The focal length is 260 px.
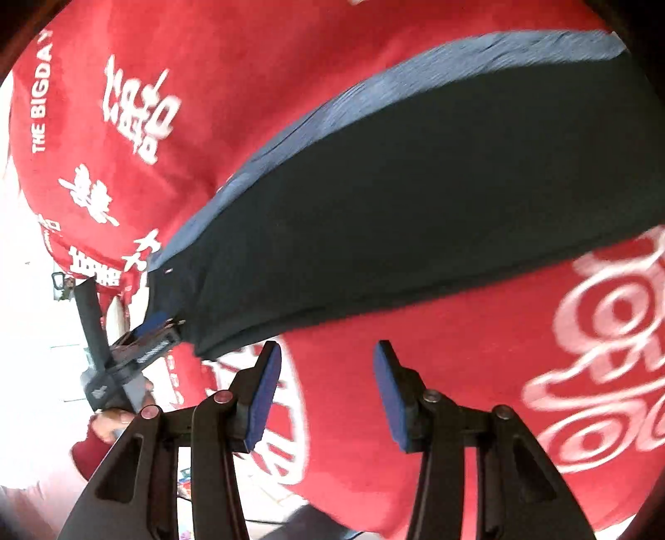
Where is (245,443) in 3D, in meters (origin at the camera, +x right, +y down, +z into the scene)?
(-0.024, 0.048, 0.062)

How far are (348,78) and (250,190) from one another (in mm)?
148

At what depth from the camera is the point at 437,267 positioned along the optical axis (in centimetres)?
13.1

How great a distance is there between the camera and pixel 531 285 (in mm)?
96

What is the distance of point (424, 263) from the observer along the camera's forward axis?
0.136 m

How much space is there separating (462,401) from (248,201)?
0.250 metres

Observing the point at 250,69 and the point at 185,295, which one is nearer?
the point at 250,69

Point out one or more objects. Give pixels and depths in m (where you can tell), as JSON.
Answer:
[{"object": "bare red blanket", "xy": [457, 374], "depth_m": 0.120}, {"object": "red sleeve", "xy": [85, 455]}]

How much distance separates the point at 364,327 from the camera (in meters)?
0.159

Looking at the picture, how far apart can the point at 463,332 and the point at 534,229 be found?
0.222ft

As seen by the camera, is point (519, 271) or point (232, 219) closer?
point (519, 271)

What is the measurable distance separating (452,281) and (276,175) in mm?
173

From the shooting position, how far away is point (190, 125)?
0.241 m

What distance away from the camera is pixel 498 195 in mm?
109

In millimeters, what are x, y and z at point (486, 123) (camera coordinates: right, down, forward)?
(94, -93, 107)

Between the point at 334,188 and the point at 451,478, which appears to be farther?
the point at 334,188

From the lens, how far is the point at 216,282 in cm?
28.7

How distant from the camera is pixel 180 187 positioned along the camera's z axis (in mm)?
376
